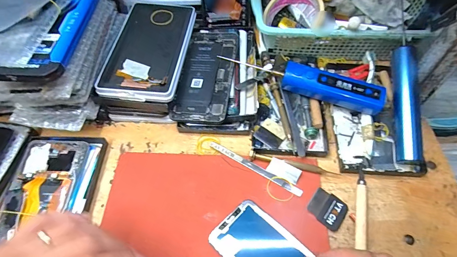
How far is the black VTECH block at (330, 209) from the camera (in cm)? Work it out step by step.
Edges: (311, 198), (343, 220)
Physical size across the view ~ 4.5 cm
Apparent size = sqrt((343 - 311)**2 + (220 - 198)**2) = 39 px
Focal length ~ 280 px
Distance from the camera = focal length * physical size / apparent size = 280 * 4.5 / 39 = 32.3 cm
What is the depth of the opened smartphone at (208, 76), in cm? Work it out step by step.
Edges: (217, 29), (198, 123)
Physical size across the view ~ 14.0 cm
Apparent size = sqrt((217 - 198)**2 + (123 - 29)**2) = 96 px
Distance from the camera = focal length * physical size / apparent size = 280 * 14.0 / 96 = 40.8 cm
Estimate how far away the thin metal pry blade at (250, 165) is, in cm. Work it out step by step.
Edges: (210, 142), (302, 194)
Physical size across the view ~ 13.1 cm
Apparent size = sqrt((302 - 210)**2 + (194 - 142)**2) = 106 px
Distance from the camera = focal length * physical size / apparent size = 280 * 13.1 / 106 = 34.6 cm
